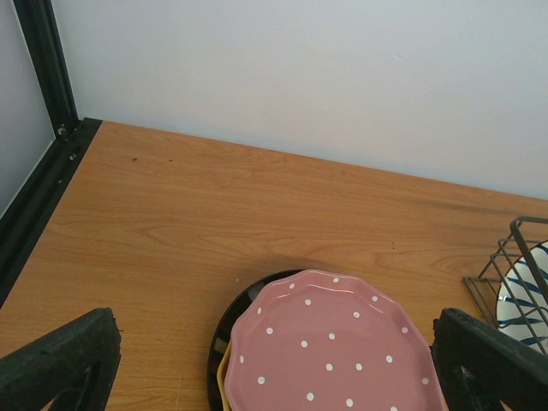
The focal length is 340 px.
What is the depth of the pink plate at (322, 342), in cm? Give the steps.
Real size: about 18.9 cm
Opposite edges: (231, 340), (424, 340)
Size in pixels = 424 - 231 = 193 px
Depth = focal length * real size / size in pixels = 340 * 18.9 / 193 = 33.3 cm
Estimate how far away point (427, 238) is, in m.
0.521
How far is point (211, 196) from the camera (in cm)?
47.1
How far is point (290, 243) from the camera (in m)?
0.451
